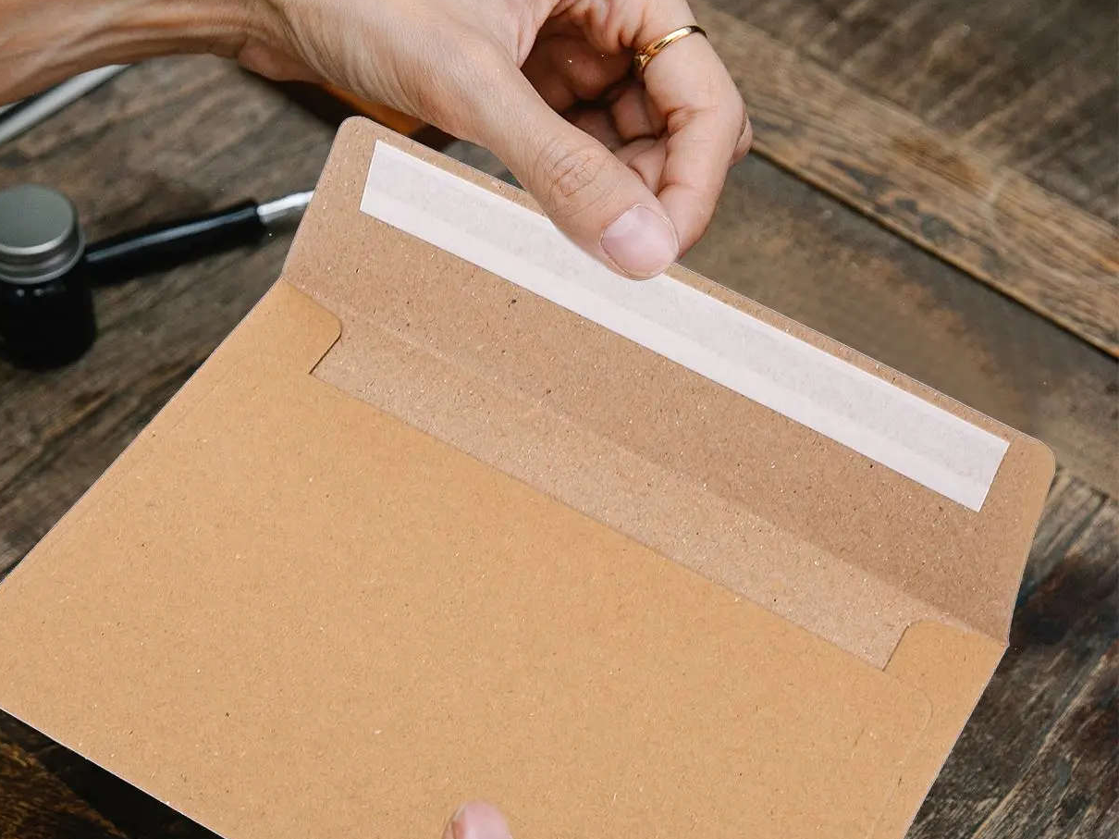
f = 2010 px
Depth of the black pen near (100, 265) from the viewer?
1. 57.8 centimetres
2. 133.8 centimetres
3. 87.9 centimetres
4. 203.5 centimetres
1.

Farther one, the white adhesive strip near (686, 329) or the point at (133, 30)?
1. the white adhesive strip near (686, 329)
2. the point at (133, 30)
2.

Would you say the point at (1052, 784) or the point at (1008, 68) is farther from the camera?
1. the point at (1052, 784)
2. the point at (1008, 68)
2.

